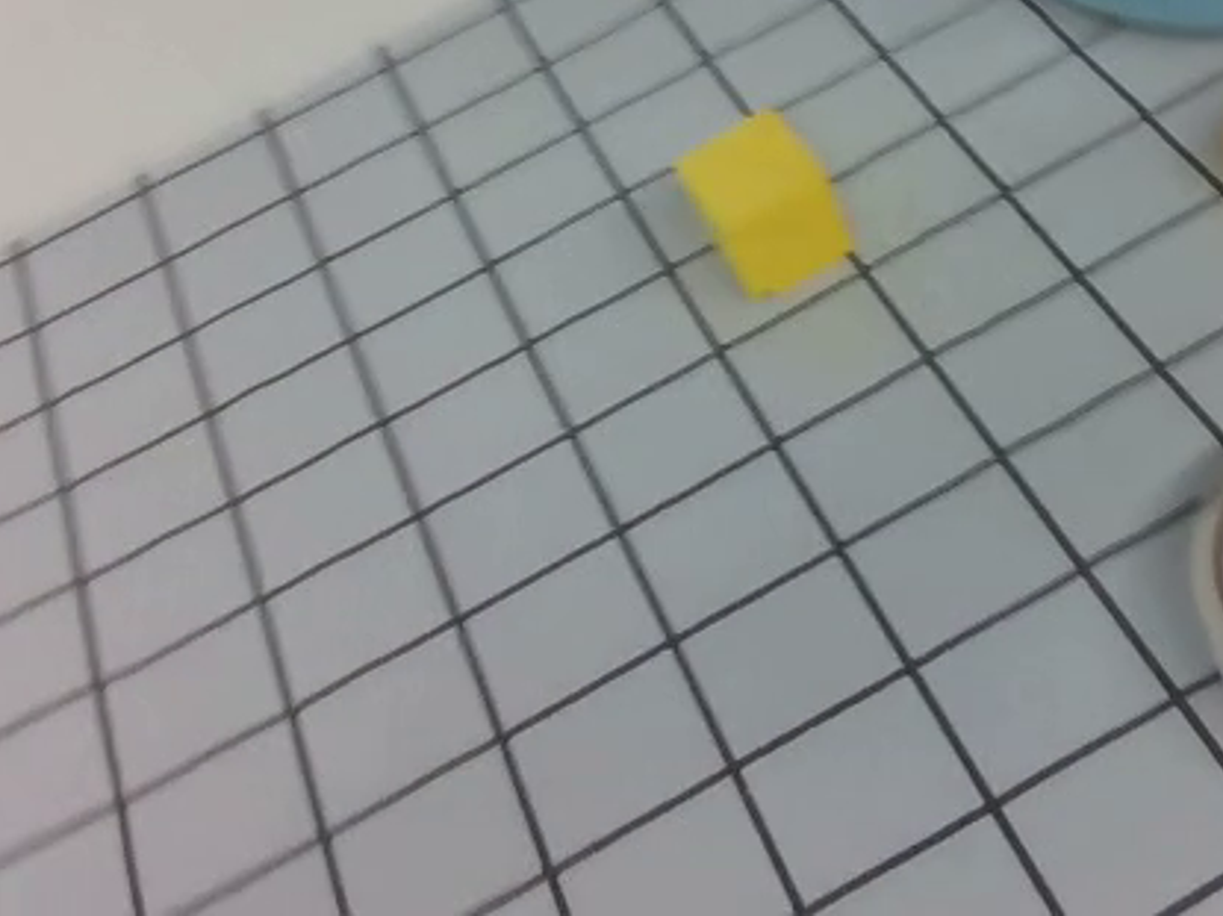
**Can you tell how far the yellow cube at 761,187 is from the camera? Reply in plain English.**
I'd estimate 0.512 metres.

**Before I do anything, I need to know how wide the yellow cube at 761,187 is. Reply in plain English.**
0.036 metres, roughly.

